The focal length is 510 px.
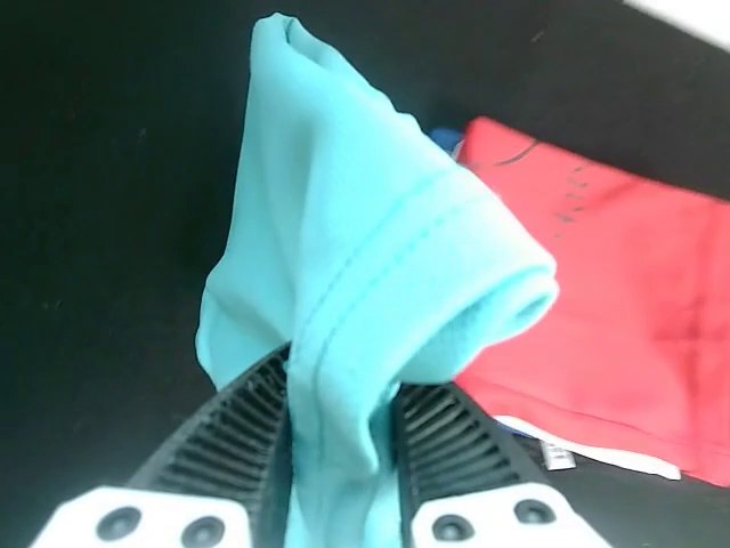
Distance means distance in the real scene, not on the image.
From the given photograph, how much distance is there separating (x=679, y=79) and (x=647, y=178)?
7.2 centimetres

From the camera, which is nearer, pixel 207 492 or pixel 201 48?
pixel 207 492

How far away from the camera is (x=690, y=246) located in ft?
0.94

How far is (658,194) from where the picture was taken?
28.6 centimetres

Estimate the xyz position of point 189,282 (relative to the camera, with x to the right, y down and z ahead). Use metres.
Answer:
(-0.104, 0.004, 0.277)

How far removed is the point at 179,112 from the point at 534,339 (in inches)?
8.84

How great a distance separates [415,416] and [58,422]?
0.24 m

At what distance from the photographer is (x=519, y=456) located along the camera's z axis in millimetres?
90

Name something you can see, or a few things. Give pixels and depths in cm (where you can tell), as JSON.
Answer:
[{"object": "teal shirt", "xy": [376, 263]}, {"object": "red shirt", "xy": [616, 287], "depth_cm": 27.8}]

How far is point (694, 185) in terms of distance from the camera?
0.34 m

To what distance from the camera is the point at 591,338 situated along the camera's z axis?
271mm

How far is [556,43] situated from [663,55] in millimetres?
78

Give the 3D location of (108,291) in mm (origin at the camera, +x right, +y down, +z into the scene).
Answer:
(-144, 9, 270)

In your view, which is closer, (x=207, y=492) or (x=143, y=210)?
(x=207, y=492)

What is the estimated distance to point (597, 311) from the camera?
0.899 ft

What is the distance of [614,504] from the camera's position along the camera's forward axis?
0.32 metres

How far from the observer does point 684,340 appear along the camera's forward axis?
28.3 centimetres
